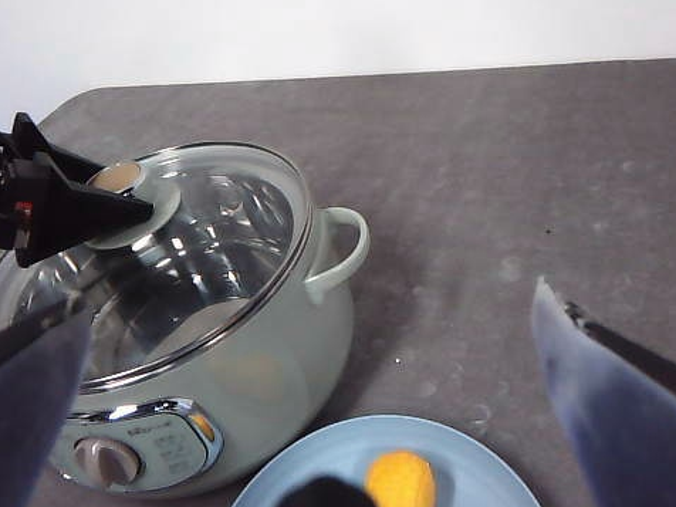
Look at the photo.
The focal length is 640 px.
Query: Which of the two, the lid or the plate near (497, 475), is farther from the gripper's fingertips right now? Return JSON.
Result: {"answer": "lid"}
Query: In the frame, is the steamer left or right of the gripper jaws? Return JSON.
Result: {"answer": "left"}
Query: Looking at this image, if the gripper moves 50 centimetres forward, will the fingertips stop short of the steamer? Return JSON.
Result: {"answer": false}
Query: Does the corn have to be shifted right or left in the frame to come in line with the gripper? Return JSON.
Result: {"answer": "left"}
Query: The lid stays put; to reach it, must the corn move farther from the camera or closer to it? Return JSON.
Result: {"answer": "farther"}
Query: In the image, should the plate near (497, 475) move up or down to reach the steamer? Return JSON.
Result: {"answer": "up"}
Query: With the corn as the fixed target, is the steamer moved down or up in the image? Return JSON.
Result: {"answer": "down"}
